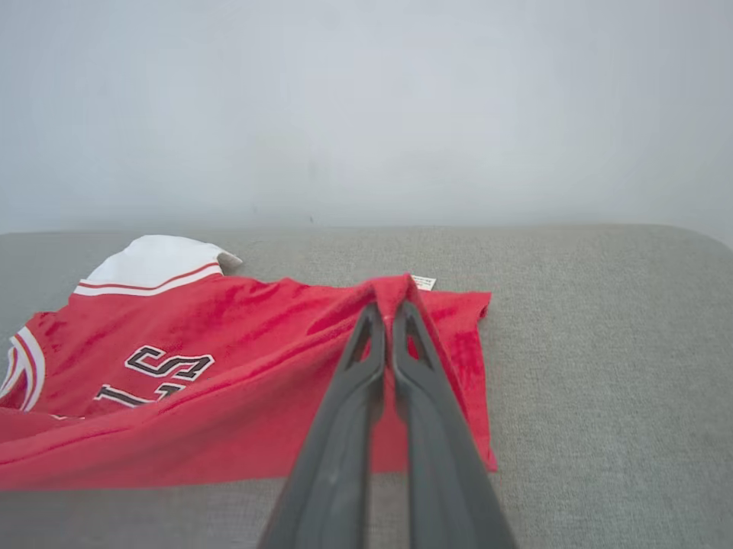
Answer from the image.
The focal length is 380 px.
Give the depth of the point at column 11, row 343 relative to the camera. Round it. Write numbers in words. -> Thirty-six centimetres
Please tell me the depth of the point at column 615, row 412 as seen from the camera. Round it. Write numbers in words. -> Twenty-four centimetres
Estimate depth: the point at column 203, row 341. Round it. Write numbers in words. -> Thirty-four centimetres
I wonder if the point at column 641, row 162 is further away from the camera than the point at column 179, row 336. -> Yes
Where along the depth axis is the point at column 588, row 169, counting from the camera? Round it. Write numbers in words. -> Fifty-two centimetres
